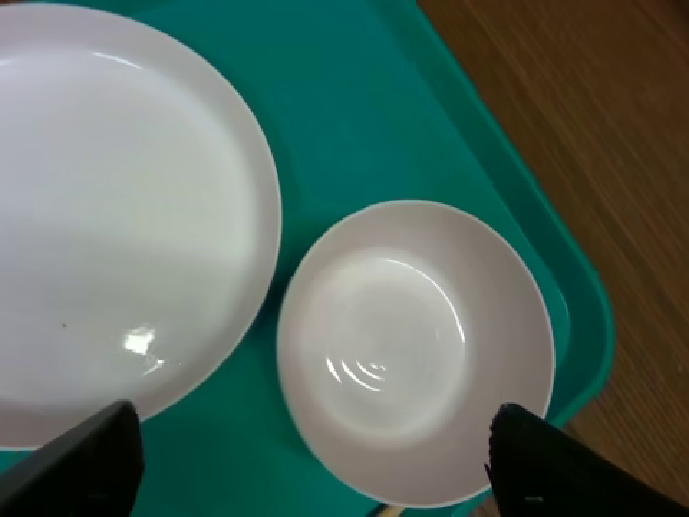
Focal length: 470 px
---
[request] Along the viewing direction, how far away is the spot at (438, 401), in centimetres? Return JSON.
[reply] {"value_cm": 23}
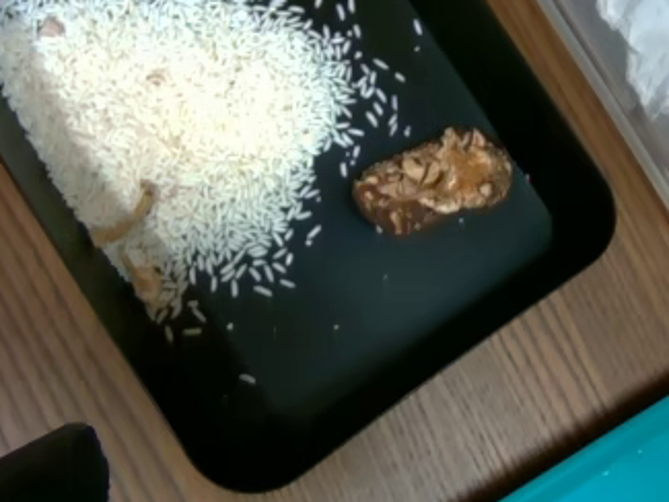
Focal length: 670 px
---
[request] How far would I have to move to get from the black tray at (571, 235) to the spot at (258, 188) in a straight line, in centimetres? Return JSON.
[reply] {"value_cm": 13}
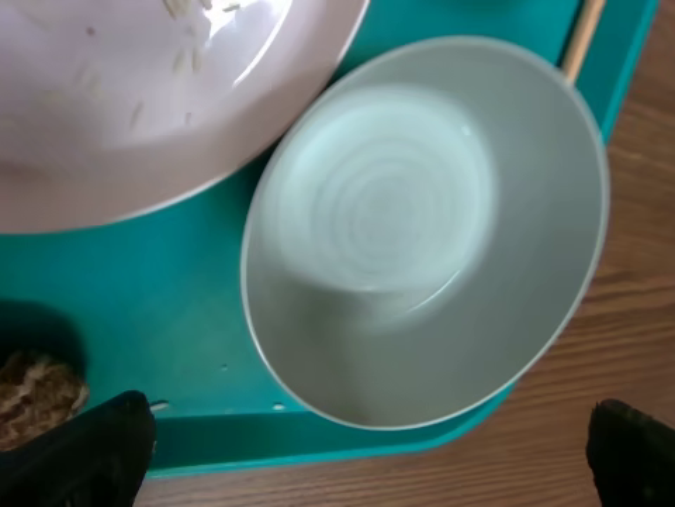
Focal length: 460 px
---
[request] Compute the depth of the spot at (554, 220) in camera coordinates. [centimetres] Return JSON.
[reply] {"value_cm": 16}
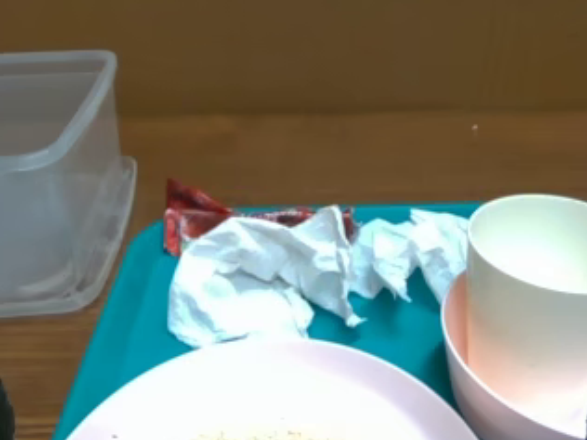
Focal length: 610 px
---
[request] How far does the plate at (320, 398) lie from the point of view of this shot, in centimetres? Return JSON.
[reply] {"value_cm": 29}
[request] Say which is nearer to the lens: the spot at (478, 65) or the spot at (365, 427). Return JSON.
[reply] {"value": "spot at (365, 427)"}
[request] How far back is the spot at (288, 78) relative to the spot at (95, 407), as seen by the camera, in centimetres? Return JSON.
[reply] {"value_cm": 30}
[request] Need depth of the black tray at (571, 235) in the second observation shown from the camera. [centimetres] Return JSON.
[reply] {"value_cm": 28}
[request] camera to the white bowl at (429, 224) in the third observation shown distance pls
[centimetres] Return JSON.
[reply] {"value_cm": 18}
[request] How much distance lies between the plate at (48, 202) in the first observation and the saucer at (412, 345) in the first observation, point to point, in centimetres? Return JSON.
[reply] {"value_cm": 18}
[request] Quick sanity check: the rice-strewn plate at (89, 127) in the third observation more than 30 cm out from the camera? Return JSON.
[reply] {"value": false}
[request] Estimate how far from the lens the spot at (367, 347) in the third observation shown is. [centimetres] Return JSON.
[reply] {"value_cm": 17}
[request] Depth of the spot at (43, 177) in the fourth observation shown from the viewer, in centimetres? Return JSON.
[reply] {"value_cm": 31}
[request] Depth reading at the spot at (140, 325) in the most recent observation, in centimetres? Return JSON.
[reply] {"value_cm": 35}
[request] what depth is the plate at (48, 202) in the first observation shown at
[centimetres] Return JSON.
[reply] {"value_cm": 20}
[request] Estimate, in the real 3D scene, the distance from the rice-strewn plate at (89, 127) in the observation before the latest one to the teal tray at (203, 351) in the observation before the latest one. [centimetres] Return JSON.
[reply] {"value_cm": 8}
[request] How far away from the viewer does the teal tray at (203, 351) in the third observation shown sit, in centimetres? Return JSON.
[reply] {"value_cm": 17}
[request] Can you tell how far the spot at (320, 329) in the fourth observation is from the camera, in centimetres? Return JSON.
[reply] {"value_cm": 34}
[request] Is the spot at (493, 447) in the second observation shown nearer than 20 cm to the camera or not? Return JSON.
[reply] {"value": false}
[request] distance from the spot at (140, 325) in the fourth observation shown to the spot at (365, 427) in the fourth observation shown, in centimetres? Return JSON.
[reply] {"value_cm": 14}
